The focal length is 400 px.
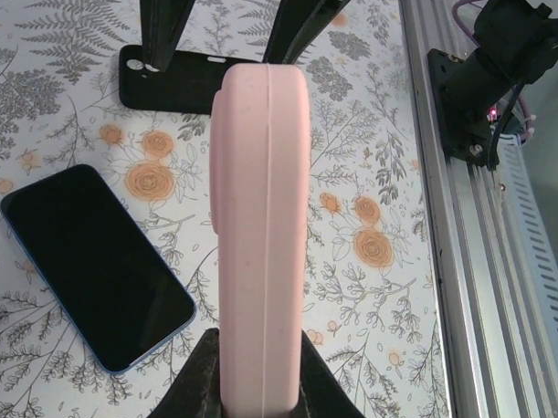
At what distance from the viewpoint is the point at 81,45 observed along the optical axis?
366mm

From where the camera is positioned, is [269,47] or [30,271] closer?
[269,47]

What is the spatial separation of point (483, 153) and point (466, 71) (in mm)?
101

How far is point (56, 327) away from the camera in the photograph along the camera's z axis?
237mm

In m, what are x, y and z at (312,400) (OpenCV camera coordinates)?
(0.005, 0.029, 0.061)

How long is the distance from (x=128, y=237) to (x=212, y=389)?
0.231 meters

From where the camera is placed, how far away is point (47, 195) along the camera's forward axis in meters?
0.269

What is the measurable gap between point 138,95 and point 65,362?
0.231m

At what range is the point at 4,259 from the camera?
0.246 metres

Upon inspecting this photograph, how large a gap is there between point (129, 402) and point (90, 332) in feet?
0.158

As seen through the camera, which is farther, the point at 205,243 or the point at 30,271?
the point at 205,243

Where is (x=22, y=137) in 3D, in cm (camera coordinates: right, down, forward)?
(-20.3, -5.7, 29.5)

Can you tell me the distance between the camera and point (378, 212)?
1.277ft

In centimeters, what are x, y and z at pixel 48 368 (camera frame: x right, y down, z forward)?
(-13.8, 9.6, 22.5)

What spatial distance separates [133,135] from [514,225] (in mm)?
402

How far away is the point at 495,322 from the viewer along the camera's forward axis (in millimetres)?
366

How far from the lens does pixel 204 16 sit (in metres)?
0.455

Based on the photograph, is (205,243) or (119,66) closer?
(205,243)

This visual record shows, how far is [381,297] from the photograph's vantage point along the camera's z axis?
1.112ft

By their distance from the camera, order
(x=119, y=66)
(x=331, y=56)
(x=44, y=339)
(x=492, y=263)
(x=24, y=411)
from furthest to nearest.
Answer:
(x=331, y=56)
(x=492, y=263)
(x=119, y=66)
(x=44, y=339)
(x=24, y=411)

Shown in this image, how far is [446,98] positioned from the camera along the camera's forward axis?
1.681 ft

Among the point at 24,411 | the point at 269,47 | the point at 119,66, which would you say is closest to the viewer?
the point at 269,47

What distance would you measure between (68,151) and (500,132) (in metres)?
0.476
